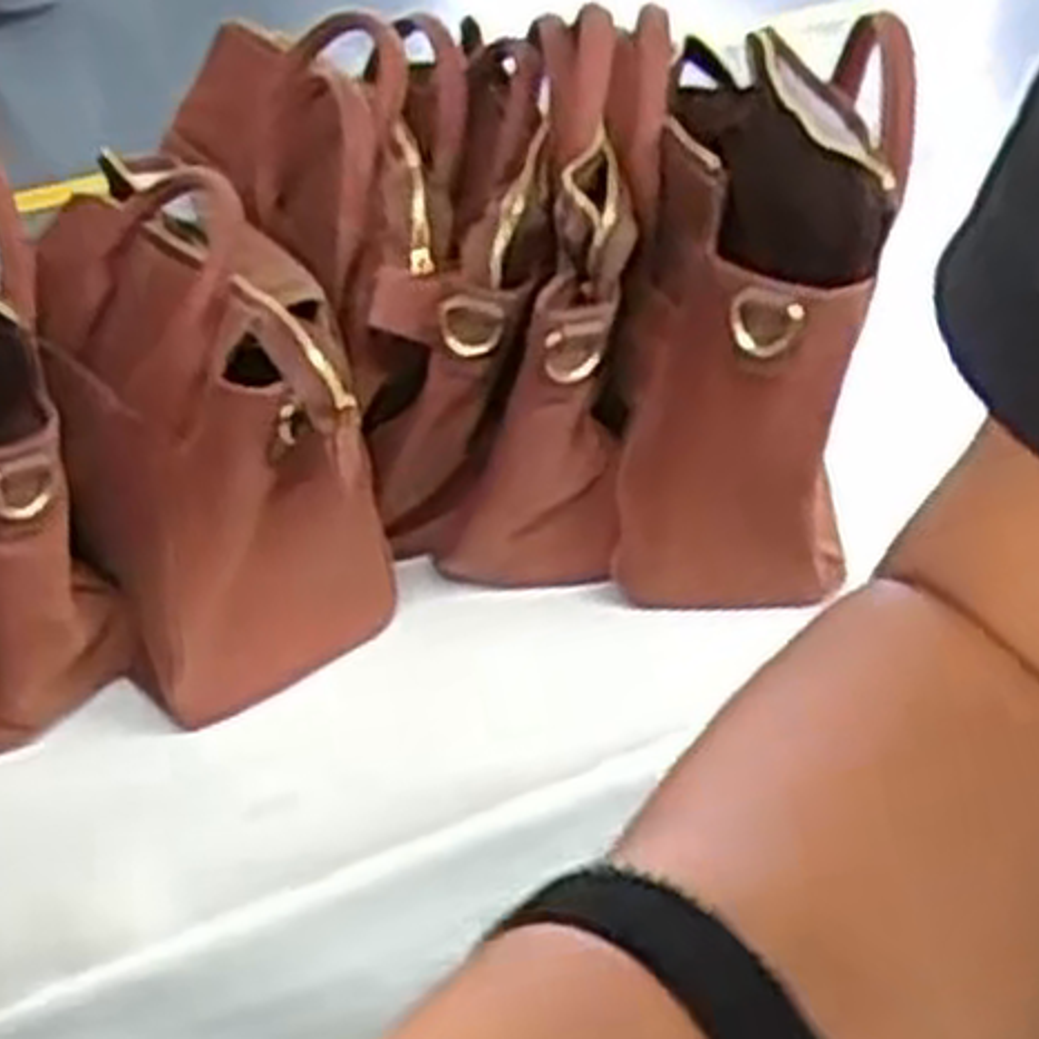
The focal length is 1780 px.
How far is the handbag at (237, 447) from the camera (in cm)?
85.0
